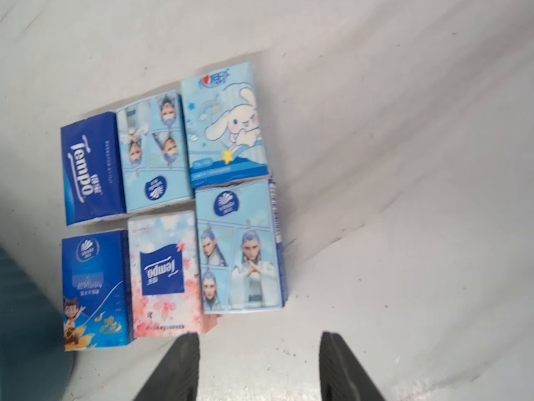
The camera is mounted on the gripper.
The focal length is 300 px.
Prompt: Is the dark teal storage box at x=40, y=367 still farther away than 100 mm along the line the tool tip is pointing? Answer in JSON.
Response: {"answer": false}

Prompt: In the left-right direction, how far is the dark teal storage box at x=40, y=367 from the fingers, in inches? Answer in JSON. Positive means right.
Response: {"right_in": -5.9}

